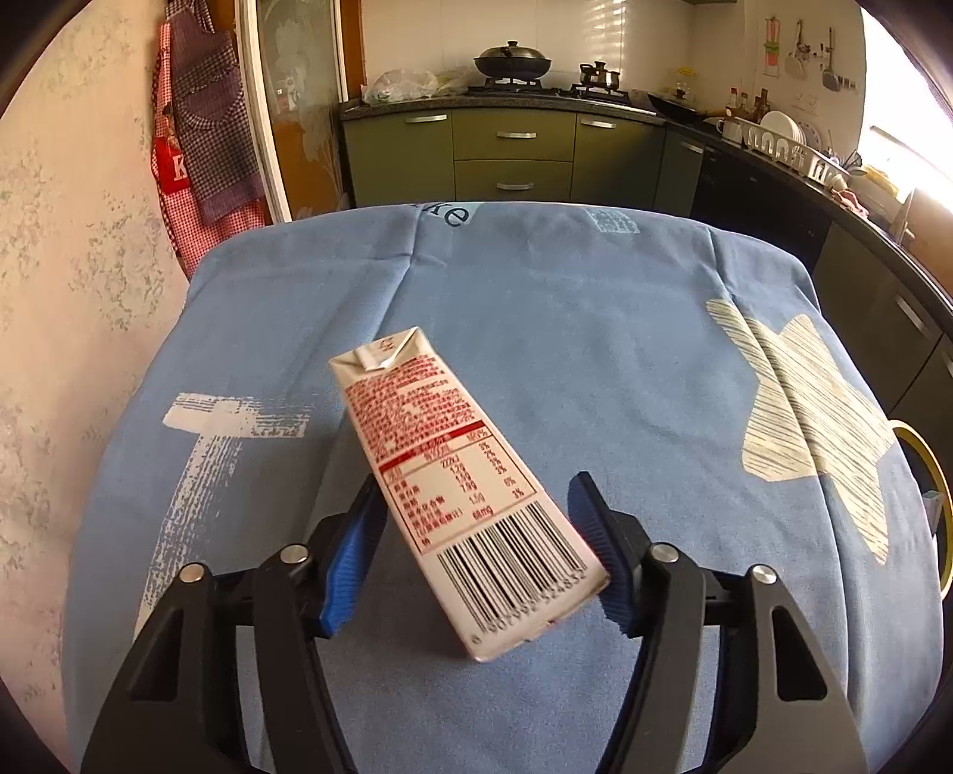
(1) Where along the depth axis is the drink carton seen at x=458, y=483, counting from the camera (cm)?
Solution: About 9.2 cm
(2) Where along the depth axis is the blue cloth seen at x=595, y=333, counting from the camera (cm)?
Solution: About 20.9 cm
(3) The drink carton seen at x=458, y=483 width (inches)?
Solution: About 1.4 in
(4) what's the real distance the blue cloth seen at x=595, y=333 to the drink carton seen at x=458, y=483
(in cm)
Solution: About 15.2 cm
